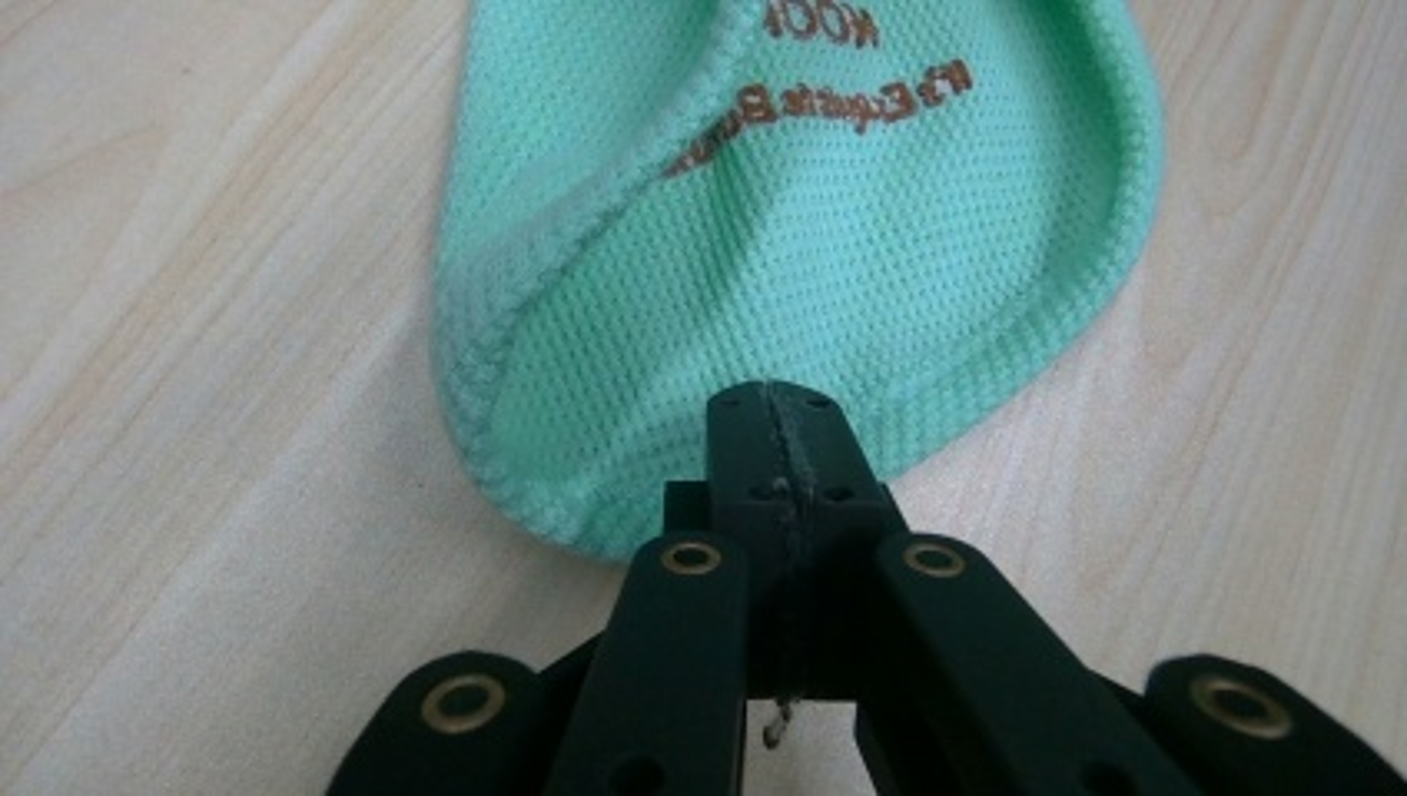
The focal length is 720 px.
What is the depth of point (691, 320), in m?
0.101
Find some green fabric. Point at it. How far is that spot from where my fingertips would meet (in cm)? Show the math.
Where the fingertips would meet: pixel (765, 446), depth ≈ 11.4 cm
Green fabric: pixel (881, 257), depth ≈ 12.7 cm
Ahead = object depth - fingertip depth = 12.7 - 11.4 = 1.3 cm
Right of the fingertips ≈ 2.2 cm
Down from the fingertips ≈ -3.2 cm
Distance = √(ahead² + right² + down²) = √(1.3² + 2.2² + (-3.2)²) = 4.1 cm
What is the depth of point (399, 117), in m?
0.123
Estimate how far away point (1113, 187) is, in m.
0.135
